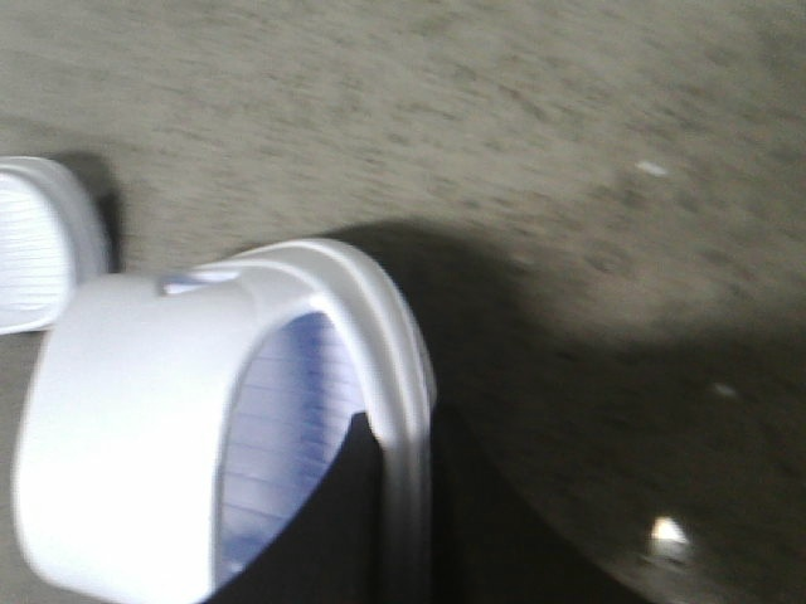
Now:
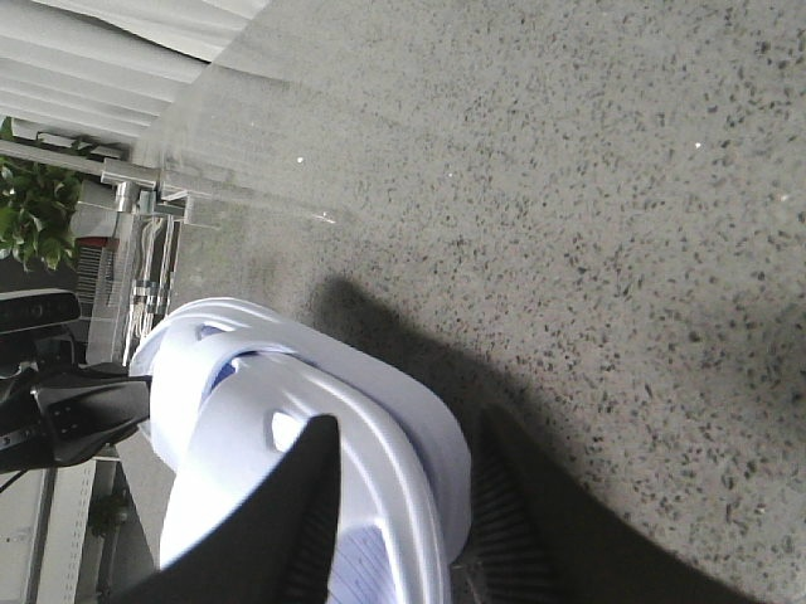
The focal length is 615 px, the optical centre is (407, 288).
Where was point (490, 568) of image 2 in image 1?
on the gripper
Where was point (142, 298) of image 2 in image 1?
out of view
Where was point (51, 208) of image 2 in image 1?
out of view
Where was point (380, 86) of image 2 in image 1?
out of view
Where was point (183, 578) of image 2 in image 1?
on the gripper
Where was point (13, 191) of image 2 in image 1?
out of view
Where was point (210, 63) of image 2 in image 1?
out of view
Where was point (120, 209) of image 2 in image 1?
out of view
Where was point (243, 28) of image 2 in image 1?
out of view
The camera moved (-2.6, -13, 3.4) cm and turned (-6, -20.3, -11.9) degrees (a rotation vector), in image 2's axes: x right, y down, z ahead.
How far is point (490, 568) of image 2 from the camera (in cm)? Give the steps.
In image 1: it moves with the camera, so can't triangulate
Depth by eye ~ 10.2 cm
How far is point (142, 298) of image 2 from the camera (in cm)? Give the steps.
In image 1: out of view, so can't triangulate
Depth by eye ~ 109.5 cm
